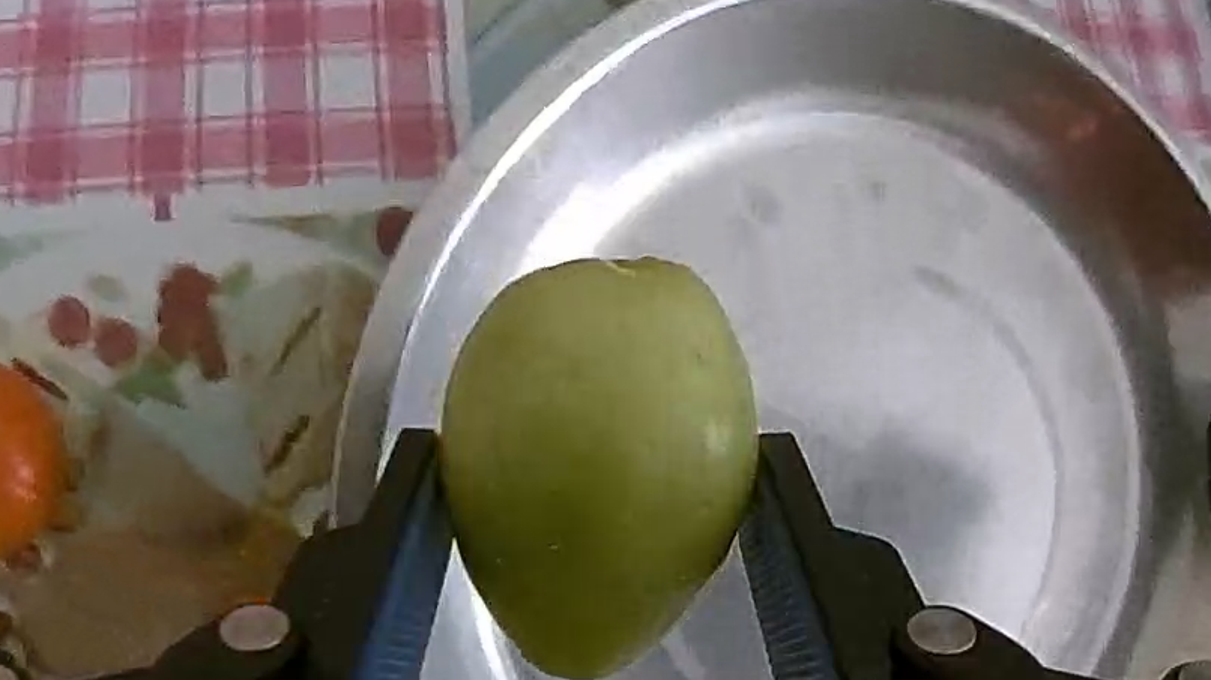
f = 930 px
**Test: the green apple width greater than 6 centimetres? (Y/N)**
N.

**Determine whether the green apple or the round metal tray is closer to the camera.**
The green apple.

